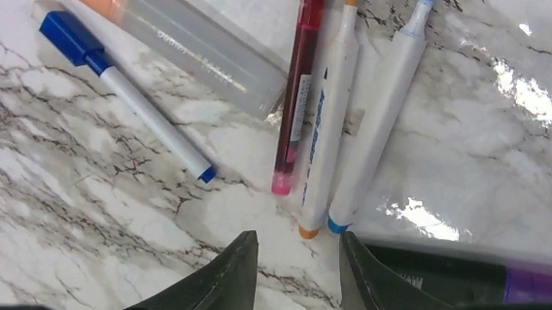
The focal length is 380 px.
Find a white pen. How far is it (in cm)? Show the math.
Pixel: (396, 71)
Edges: (371, 100), (399, 111)
Span in pixels = sqrt((399 - 371)^2 + (111 - 100)^2) = 30 px
Actual span: about 1.2 cm
Distance = focal length * actual span / span in pixels = 380 * 1.2 / 30 = 15.2 cm
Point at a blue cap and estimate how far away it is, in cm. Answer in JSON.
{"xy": [333, 226], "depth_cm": 18.1}
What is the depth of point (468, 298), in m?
0.173
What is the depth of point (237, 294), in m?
0.107
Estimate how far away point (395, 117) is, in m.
0.158
